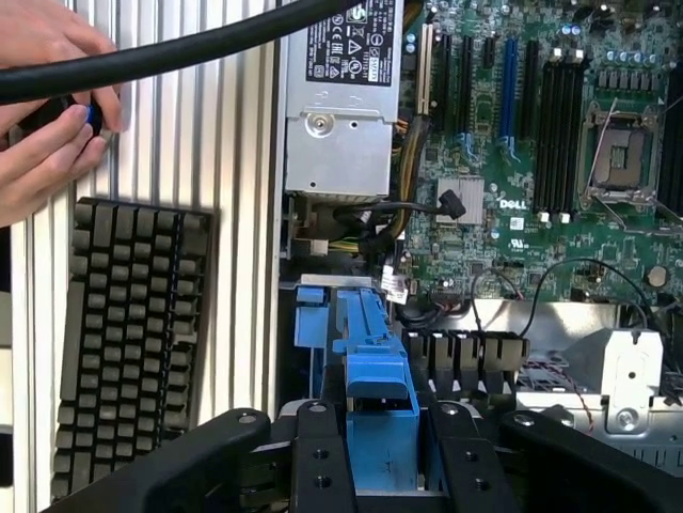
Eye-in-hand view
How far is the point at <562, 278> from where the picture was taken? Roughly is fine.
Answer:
16 inches
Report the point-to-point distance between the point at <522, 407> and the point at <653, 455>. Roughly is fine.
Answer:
5 inches
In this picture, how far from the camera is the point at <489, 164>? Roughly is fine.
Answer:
16 inches
